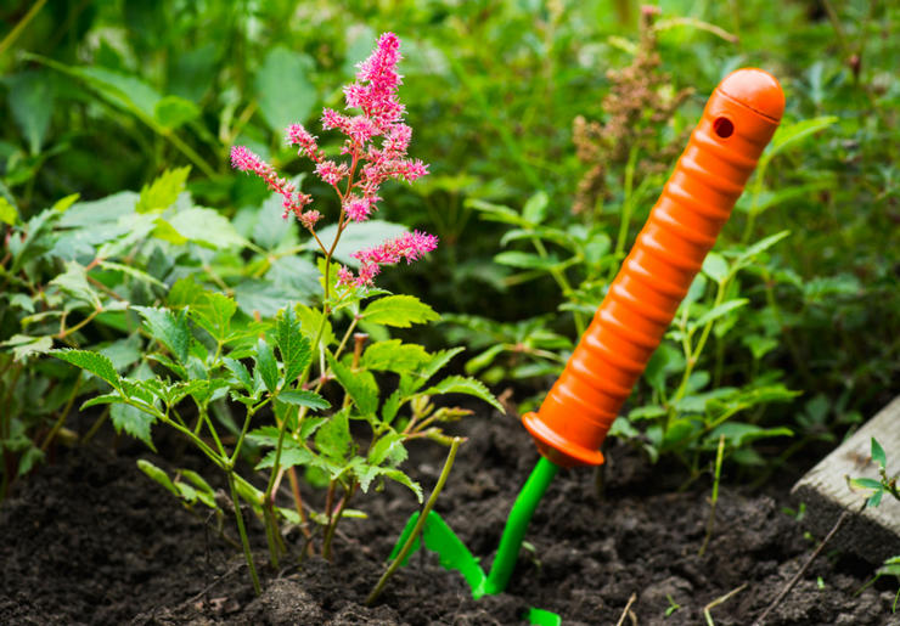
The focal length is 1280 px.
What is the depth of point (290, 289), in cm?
42.5
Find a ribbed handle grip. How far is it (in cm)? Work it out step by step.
Pixel: (658, 269)
Edge pixels: (552, 458), (764, 72)
Size in the image = √((764 − 552)² + (458 − 72)²) = 440 px
True size ≈ 12.9 cm
Distance = focal length × true size ÷ size in the image = 1280 × 12.9 ÷ 440 = 37.5 cm
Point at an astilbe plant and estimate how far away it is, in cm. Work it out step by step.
Pixel: (302, 344)
Edge pixels: (253, 582), (399, 43)
Size in the image = √((399 − 253)² + (582 − 43)²) = 558 px
True size ≈ 15.5 cm
Distance = focal length × true size ÷ size in the image = 1280 × 15.5 ÷ 558 = 35.6 cm
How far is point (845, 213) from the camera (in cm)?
55.5
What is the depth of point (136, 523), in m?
0.428
